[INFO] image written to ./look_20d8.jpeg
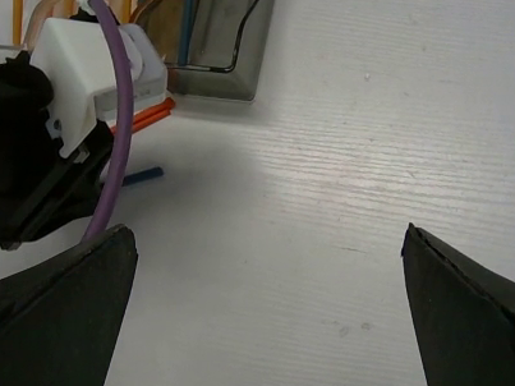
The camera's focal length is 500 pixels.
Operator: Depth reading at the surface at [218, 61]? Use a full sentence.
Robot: The z-distance from the camera to the surface at [218, 61] is 0.397 metres.
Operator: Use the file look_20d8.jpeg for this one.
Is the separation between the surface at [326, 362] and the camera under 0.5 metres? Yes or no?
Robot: yes
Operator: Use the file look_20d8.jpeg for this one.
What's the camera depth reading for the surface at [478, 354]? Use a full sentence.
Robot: The estimated depth of the surface at [478, 354] from the camera is 0.090 metres.
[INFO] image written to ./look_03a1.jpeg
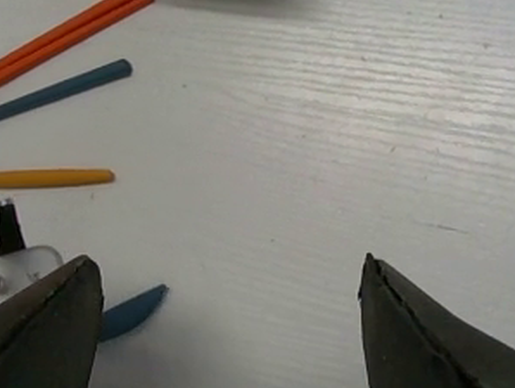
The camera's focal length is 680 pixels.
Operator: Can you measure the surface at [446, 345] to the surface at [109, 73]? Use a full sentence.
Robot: A straight line from the surface at [446, 345] to the surface at [109, 73] would be 0.280 metres long.
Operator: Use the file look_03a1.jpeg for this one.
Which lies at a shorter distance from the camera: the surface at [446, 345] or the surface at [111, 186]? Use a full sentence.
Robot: Between the surface at [446, 345] and the surface at [111, 186], the one that comes first in depth is the surface at [446, 345].
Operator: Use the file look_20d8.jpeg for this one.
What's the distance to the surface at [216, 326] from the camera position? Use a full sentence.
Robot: The scene depth at the surface at [216, 326] is 0.358 metres.
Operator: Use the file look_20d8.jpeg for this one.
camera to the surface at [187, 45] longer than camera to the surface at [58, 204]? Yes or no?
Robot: yes
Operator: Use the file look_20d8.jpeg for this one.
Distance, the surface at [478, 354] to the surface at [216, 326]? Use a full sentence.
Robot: Going straight from the surface at [478, 354] to the surface at [216, 326] covers 0.284 metres.
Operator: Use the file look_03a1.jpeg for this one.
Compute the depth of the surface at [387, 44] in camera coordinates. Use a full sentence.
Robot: The distance from the camera to the surface at [387, 44] is 0.304 metres.
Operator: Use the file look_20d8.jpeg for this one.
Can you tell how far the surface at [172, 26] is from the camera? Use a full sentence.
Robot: Measured from the camera, the surface at [172, 26] is 0.393 metres away.
